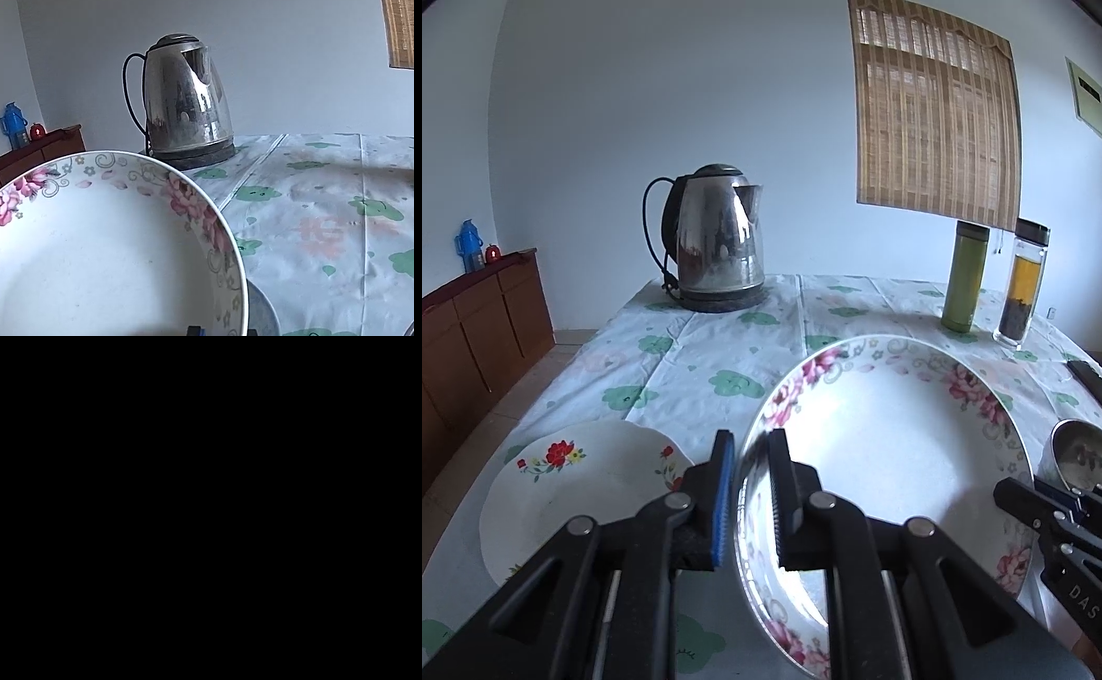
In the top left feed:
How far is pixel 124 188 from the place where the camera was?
0.174 meters

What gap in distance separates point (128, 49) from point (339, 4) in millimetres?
1291

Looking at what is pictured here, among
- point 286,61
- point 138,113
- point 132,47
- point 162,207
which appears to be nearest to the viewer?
point 162,207

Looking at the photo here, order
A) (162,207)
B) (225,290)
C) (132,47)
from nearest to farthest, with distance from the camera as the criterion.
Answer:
(225,290) → (162,207) → (132,47)

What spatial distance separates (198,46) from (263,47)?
1262mm

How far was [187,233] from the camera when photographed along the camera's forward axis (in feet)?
0.500

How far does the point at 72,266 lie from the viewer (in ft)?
0.529

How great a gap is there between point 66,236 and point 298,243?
205 mm

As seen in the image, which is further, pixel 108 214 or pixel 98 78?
pixel 98 78

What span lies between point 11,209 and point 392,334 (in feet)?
0.830

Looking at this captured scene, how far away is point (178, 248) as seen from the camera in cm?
15.2

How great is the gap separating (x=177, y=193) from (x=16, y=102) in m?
2.712

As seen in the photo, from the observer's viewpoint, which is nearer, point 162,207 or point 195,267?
point 195,267

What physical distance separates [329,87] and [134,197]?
65.46 inches

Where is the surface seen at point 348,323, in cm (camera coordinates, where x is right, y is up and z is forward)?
(9.6, -10.0, 18.3)

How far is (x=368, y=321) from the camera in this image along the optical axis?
0.593 feet

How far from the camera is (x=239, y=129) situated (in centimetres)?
191.1

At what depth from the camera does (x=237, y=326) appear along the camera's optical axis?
0.104 metres

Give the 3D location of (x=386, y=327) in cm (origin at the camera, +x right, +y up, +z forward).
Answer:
(12.1, -9.9, 17.1)

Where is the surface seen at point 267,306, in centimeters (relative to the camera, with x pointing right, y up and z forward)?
(3.6, -8.0, 17.5)

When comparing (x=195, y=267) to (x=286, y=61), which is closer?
(x=195, y=267)

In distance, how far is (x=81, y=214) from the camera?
0.177 m

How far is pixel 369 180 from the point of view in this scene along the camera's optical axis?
0.403 meters
